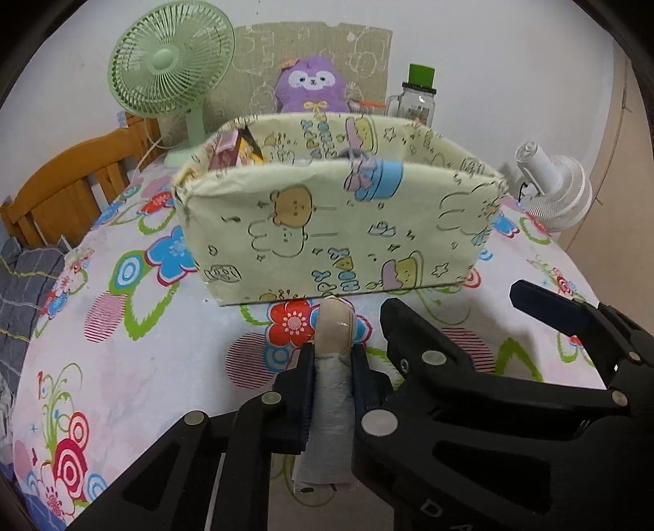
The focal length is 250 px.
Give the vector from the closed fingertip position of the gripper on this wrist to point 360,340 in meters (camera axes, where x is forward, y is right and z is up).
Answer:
(0.027, 0.020, 0.000)

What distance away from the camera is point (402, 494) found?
38mm

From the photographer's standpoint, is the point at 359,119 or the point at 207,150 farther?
the point at 359,119

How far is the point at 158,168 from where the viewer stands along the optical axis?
1.221 feet

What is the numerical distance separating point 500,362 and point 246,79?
2.138ft

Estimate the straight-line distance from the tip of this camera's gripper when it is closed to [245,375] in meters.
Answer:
0.054

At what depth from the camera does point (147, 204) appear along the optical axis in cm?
27.6

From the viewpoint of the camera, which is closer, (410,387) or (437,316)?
(410,387)

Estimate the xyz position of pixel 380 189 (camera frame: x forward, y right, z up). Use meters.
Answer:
(0.114, 0.024, 0.046)

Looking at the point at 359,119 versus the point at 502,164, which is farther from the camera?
the point at 502,164

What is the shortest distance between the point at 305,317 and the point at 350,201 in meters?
0.084

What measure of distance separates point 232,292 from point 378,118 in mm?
214

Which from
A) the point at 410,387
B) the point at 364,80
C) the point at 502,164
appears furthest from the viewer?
the point at 502,164

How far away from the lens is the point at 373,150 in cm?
23.1

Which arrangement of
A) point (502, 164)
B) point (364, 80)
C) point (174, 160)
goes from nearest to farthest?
point (174, 160) → point (364, 80) → point (502, 164)

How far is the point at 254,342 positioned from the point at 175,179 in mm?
107

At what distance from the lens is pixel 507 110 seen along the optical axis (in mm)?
474

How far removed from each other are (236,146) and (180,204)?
63mm

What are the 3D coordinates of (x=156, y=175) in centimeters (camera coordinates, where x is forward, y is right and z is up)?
(35.1, -32.1, 20.4)

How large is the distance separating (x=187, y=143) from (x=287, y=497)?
57.9cm

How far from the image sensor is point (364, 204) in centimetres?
11.9

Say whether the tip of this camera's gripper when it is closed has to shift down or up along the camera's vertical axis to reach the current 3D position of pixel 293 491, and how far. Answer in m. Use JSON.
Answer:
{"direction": "down", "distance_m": 0.070}

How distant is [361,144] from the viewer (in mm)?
226

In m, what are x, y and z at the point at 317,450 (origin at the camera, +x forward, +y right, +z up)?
(0.074, -0.004, -0.057)

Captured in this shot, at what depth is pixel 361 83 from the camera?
44.5 centimetres

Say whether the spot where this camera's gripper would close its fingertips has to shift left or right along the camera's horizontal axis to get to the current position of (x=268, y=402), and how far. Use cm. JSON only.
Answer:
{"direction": "left", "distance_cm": 1.8}

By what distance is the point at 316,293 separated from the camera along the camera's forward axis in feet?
0.545
